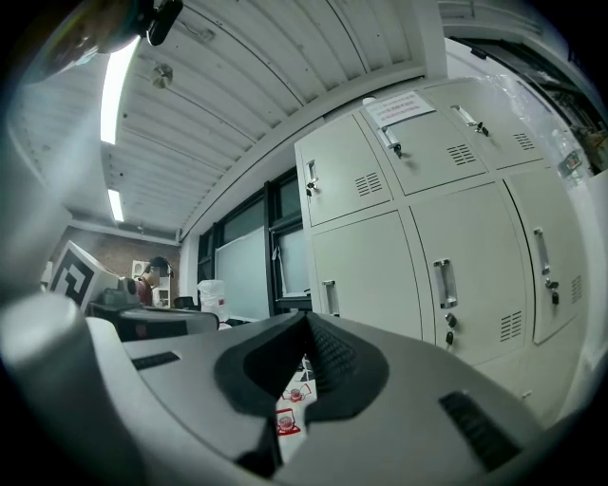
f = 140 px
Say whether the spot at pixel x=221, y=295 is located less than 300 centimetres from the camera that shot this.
yes
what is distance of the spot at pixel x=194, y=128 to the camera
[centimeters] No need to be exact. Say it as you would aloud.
one hundred ten centimetres
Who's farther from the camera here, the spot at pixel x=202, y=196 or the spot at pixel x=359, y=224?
the spot at pixel x=202, y=196
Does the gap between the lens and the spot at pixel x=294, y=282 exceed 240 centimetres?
no
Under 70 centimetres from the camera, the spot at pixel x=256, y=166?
no
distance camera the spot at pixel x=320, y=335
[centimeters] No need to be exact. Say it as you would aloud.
eight centimetres
